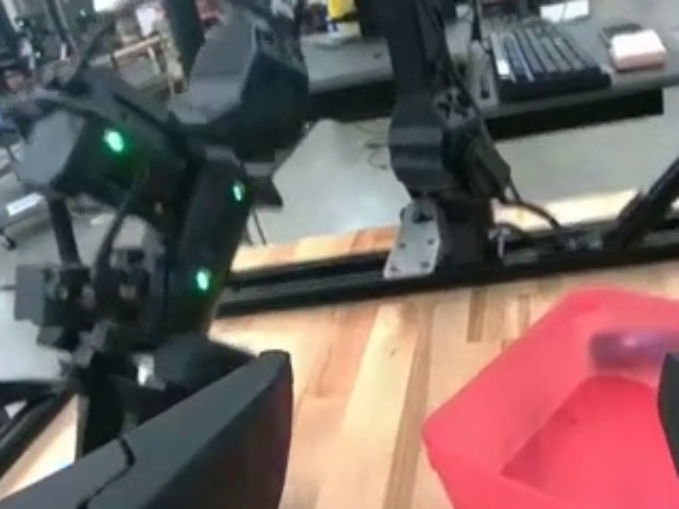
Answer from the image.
distance from camera to the spot at pixel (654, 484): 37.7 cm
the spot at pixel (667, 463) depth: 38.9 cm
depth to the spot at pixel (652, 211): 58.8 cm
the spot at pixel (443, 335) camera range: 58.3 cm
the spot at pixel (135, 380) range from camera: 38.4 cm
the spot at pixel (494, 248) range from camera: 65.5 cm
camera-to-spot at pixel (626, 103) distance: 95.1 cm
